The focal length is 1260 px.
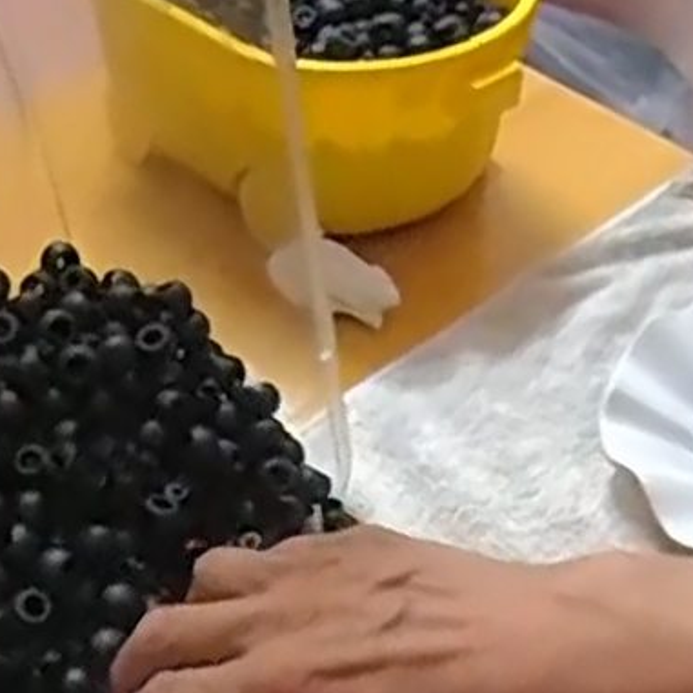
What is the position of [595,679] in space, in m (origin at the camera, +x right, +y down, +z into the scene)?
(0.067, 0.090, 0.339)

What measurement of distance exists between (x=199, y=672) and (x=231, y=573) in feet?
0.146

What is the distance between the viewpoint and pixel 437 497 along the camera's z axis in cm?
49.2

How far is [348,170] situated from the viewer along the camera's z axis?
57.1cm

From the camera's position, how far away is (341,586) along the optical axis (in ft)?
1.176

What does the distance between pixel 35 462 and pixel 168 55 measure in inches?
9.95

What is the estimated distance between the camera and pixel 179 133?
2.087ft

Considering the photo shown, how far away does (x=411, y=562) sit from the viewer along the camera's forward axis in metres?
0.376

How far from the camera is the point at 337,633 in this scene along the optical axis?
343mm

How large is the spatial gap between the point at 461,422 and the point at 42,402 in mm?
179

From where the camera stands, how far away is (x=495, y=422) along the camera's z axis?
1.719 ft

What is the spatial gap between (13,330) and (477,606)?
196 millimetres

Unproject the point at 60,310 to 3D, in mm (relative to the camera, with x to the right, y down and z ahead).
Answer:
(-105, -13, 463)

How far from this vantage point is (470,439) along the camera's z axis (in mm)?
518

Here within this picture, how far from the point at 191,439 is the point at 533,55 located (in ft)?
3.575

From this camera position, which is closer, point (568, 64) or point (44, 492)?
point (44, 492)

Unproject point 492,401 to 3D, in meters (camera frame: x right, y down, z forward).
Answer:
(0.061, 0.023, 0.533)

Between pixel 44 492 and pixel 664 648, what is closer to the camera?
pixel 664 648

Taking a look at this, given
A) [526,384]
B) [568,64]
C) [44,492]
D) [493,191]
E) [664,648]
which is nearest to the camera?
[664,648]

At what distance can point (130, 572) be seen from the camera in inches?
16.84

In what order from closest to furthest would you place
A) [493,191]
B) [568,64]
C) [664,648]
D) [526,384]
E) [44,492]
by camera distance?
[664,648] < [44,492] < [526,384] < [493,191] < [568,64]

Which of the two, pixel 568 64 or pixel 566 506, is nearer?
pixel 566 506

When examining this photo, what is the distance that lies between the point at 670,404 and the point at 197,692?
24.3 cm
